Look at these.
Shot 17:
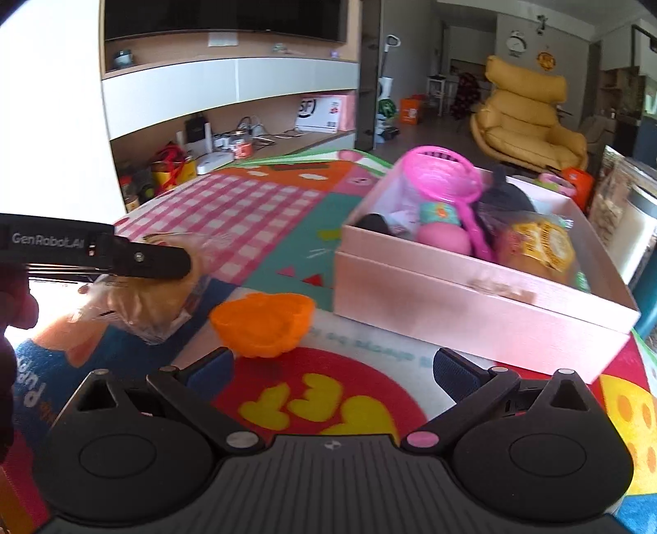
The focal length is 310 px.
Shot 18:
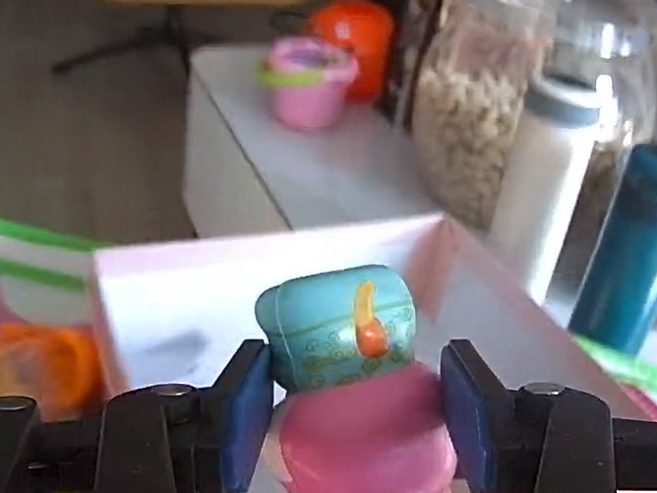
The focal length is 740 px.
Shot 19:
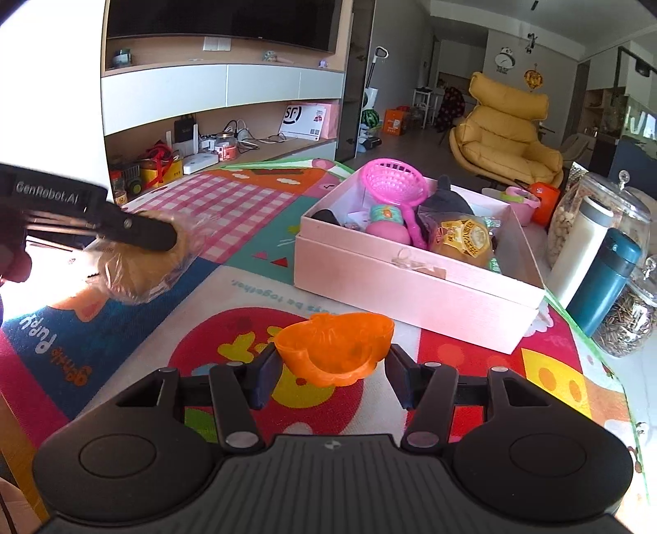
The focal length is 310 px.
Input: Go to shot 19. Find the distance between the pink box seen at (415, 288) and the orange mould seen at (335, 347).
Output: 4.7 in.
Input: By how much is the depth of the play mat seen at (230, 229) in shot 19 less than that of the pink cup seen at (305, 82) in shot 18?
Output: 22.5 in.
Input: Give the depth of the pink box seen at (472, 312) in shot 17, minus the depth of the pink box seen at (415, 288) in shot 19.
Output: -2.4 in.
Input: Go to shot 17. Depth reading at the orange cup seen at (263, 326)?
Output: 6.3 in.
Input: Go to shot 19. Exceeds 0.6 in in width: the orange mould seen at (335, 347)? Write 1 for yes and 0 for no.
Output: 1
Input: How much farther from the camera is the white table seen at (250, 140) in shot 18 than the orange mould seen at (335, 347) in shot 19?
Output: 30.7 in.
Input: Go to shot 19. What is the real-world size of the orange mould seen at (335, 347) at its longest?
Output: 1.8 in.
